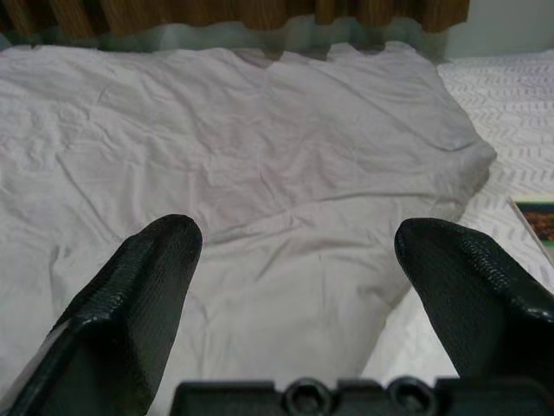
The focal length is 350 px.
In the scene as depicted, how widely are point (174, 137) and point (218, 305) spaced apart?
1.412ft

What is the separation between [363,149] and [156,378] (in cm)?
58.0

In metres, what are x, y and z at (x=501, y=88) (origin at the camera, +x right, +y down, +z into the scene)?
(0.522, -0.271, 0.819)

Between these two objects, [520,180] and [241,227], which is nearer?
[241,227]

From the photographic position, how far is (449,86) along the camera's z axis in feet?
2.784

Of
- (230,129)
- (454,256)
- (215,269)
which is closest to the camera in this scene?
(454,256)

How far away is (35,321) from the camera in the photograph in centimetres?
37.4

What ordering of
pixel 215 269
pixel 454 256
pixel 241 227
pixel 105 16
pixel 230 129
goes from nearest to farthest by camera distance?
pixel 454 256, pixel 215 269, pixel 241 227, pixel 230 129, pixel 105 16

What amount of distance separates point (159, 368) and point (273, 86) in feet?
2.713

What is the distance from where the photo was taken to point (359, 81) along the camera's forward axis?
816 millimetres

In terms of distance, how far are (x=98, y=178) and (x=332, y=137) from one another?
1.351ft

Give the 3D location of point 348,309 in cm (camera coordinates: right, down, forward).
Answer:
(6.5, 9.7, 32.6)

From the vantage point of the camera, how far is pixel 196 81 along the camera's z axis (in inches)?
34.25

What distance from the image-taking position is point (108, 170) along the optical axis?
0.601m

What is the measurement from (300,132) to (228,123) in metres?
0.152

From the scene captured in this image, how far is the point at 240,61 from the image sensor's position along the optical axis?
94.8 cm

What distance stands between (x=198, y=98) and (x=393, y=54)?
0.517m

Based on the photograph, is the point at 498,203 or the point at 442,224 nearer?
the point at 442,224

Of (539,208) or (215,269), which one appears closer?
(215,269)

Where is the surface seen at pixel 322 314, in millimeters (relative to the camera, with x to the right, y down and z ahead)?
(41, 100, 323)

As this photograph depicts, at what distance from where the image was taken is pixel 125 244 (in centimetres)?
7.7

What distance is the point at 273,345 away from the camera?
1.009 ft

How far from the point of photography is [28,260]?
442 mm
